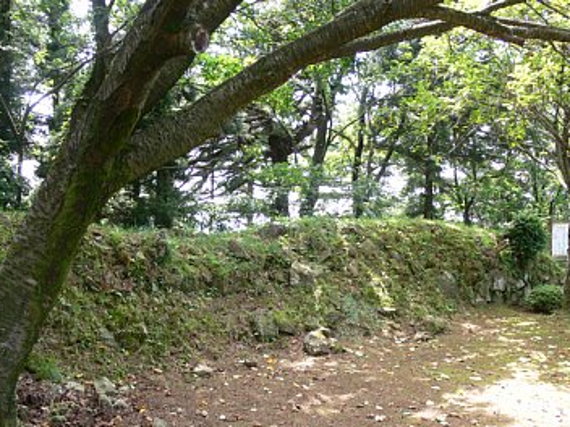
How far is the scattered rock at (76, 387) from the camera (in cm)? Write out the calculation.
Edge pixels: (65, 384), (85, 388)
Real size ≈ 17.6 cm
Size in the image = √((85 − 65)² + (388 − 384)²) = 20 px
Focal length ≈ 650 px
Depth = focal length × real size ÷ size in the image = 650 × 17.6 ÷ 20 = 572.0 cm
